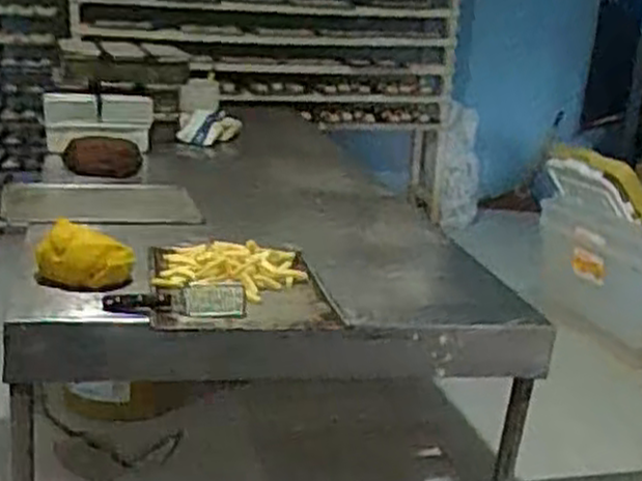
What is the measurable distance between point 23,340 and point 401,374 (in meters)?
0.674

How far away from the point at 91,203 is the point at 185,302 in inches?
38.80

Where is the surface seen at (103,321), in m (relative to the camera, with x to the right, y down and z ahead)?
(-0.369, 0.138, 1.397)

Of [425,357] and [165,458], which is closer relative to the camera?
[425,357]

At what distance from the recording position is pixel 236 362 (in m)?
1.387

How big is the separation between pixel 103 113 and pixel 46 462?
3.728 ft

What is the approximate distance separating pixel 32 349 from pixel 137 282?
221 millimetres

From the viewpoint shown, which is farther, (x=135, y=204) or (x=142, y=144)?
(x=142, y=144)

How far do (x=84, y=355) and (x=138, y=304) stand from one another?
13.1cm

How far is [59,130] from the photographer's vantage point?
107.51 inches

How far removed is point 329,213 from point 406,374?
1.008 metres

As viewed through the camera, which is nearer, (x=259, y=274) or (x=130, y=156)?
(x=259, y=274)

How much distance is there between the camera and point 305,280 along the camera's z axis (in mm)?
1648

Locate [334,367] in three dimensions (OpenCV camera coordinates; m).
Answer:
(0.023, 0.218, 1.425)

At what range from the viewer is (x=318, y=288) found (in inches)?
64.28

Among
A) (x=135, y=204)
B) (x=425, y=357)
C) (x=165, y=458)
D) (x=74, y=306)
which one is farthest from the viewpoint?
(x=165, y=458)

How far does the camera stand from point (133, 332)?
1382 mm

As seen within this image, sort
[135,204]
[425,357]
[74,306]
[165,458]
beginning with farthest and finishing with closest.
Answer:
[165,458] > [135,204] > [425,357] > [74,306]

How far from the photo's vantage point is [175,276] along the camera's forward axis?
1.599m

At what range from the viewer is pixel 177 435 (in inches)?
100.13

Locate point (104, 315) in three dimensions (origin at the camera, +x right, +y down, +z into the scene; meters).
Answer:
(-0.368, 0.128, 1.398)

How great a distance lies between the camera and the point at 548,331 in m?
1.651

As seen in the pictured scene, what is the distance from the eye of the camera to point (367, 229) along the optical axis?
2307 millimetres
